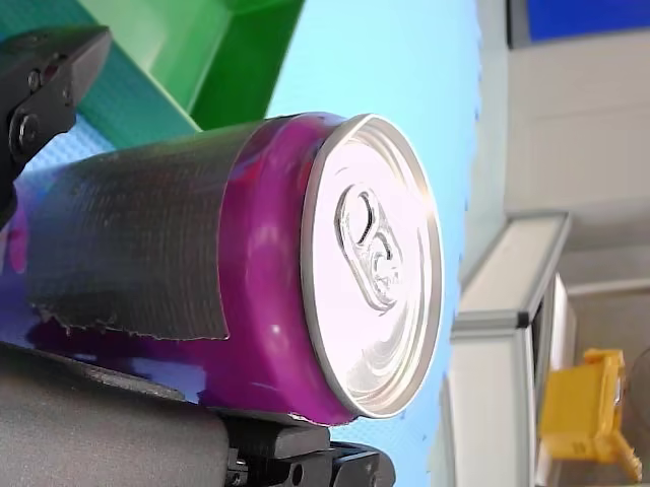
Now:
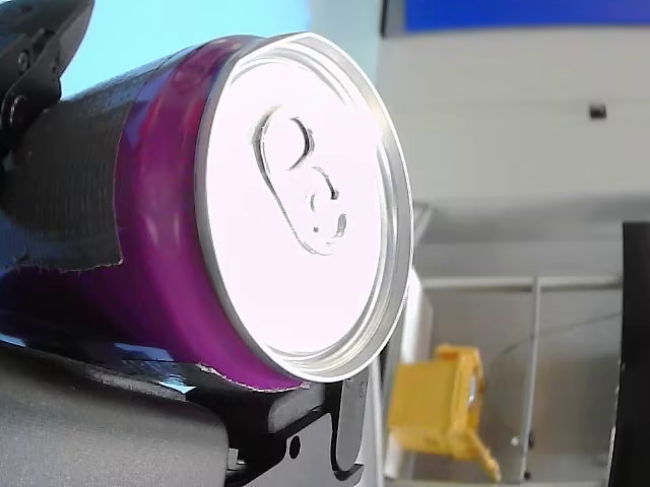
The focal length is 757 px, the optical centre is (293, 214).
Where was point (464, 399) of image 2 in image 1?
[610, 401]
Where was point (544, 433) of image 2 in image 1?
out of view
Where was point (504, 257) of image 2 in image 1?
[641, 259]
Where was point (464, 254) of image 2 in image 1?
[604, 259]
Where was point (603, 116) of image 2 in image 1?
out of view
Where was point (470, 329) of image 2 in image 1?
[613, 333]
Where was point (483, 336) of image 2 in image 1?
[625, 339]
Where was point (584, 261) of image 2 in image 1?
out of view
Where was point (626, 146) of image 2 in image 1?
out of view
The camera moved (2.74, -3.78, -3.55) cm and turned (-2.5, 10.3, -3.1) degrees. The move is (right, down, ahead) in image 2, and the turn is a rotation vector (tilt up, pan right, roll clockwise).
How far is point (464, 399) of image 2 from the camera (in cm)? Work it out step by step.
In image 1: (610, 401)
Lens distortion: too large to triangulate
Depth by eye ≈ 157.8 cm
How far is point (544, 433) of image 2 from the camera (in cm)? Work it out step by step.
In image 1: out of view, so can't triangulate
Depth by eye ≈ 177.3 cm
